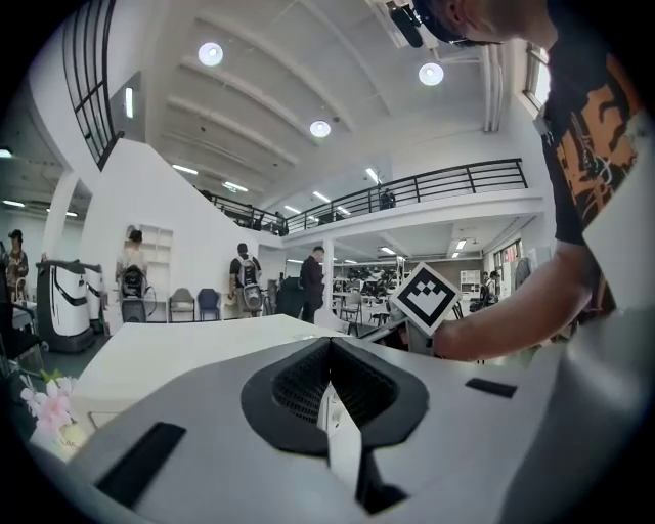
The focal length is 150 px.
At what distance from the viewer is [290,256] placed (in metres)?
6.106

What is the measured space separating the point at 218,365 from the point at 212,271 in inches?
140.58

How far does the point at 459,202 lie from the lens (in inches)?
90.93

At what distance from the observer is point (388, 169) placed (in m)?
3.803

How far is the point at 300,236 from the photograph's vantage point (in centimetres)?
501.0

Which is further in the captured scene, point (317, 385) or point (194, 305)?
point (194, 305)

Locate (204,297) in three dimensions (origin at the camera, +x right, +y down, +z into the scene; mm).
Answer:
(-2419, 709, 2525)

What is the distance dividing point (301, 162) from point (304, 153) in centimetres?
33.7

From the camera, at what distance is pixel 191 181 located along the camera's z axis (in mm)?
4153

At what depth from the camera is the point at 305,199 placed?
18.178ft

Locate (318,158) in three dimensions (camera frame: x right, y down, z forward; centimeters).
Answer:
(-26.0, -313.6, 417.1)

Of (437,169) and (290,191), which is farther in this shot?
(290,191)

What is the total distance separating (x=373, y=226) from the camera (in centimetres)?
351.7

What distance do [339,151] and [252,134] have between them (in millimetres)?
2538

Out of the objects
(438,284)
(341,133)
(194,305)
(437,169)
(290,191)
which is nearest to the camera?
(438,284)

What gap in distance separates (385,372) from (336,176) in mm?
5091

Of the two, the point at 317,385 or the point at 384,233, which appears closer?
the point at 317,385

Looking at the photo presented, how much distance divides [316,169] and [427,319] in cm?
517.1

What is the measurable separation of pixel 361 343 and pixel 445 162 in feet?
14.444

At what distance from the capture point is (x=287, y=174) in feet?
16.162

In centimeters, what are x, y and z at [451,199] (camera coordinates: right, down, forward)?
(240.3, -120.6, 239.1)

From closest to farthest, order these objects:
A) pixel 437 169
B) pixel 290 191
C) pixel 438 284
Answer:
pixel 438 284 < pixel 437 169 < pixel 290 191

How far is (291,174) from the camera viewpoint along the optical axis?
15.938ft
